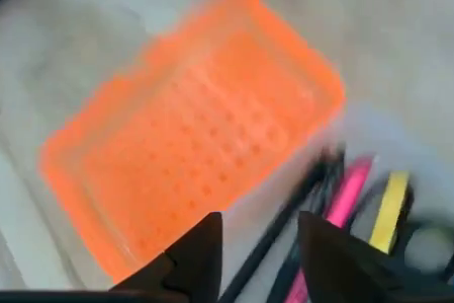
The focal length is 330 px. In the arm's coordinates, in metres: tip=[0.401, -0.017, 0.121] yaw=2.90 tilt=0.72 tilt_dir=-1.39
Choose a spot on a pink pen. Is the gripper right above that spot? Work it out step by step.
Pink pen: at (347, 195)
Spot straight below the gripper: (305, 244)
Offset right in the image: about 0.029 m
Offset up in the image: about 0.028 m
Image right, in the arm's axes = (cos(yaw), sin(yaw)) = (cos(2.90), sin(2.90)) = (-0.971, 0.239)
Image up, in the arm's axes = (-sin(yaw), cos(yaw)) = (-0.239, -0.971)
Move = offset right * image right + offset up * image up = 0.029 * (-0.971, 0.239) + 0.028 * (-0.239, -0.971) = (-0.035, -0.020) m
New position = tip + move = (0.401, -0.017) + (-0.035, -0.020) = (0.366, -0.037) m
Length of the move = sqrt((-0.035)^2 + (-0.020)^2) = 0.040 m
Lined up (within 0.02 m)? 0.040 >= 0.02, so no
